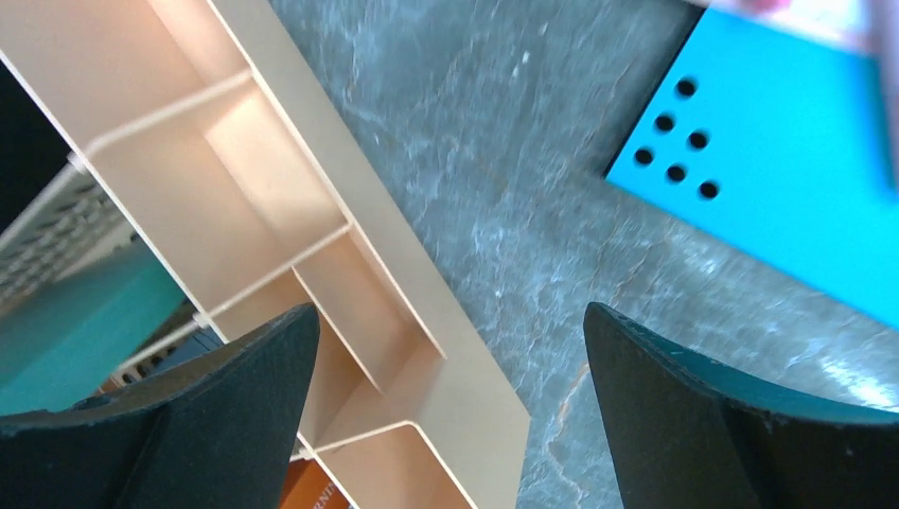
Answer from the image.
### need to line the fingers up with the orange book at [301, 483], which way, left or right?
left

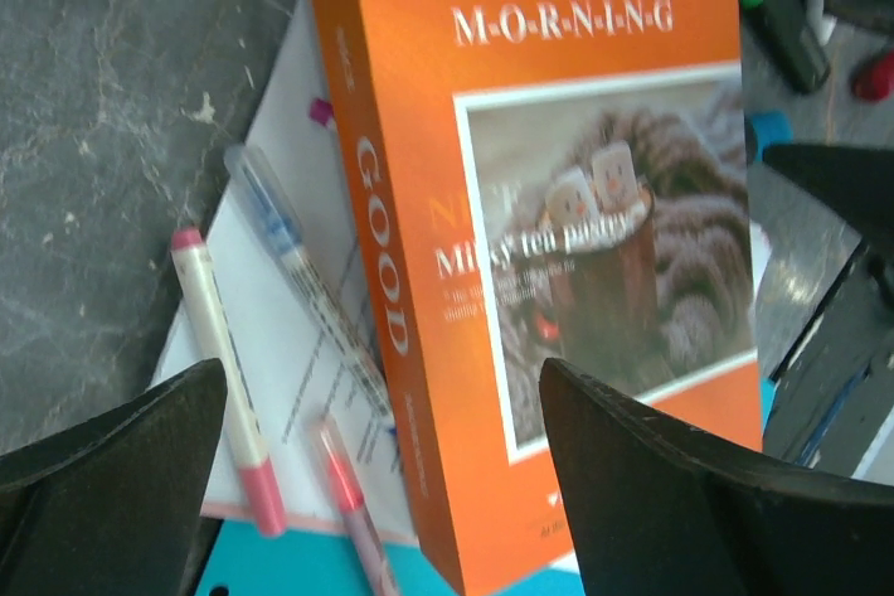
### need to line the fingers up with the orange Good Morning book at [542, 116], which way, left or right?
right

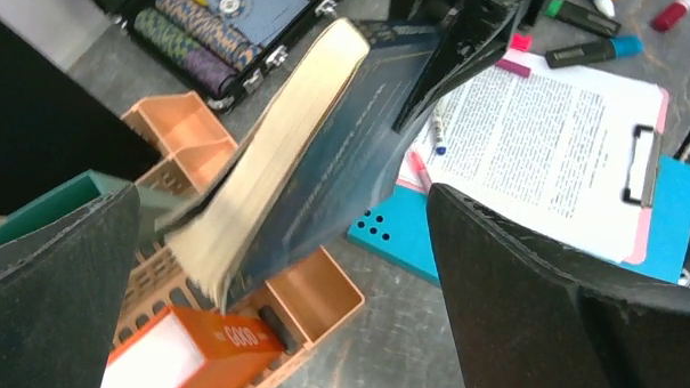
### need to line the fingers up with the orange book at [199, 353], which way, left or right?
left

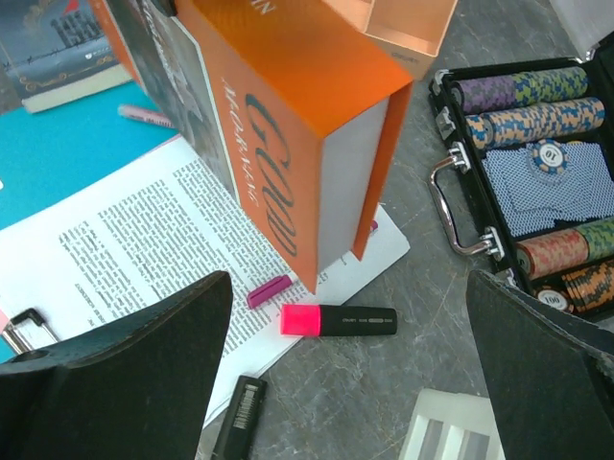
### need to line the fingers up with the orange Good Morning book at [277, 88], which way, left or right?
left

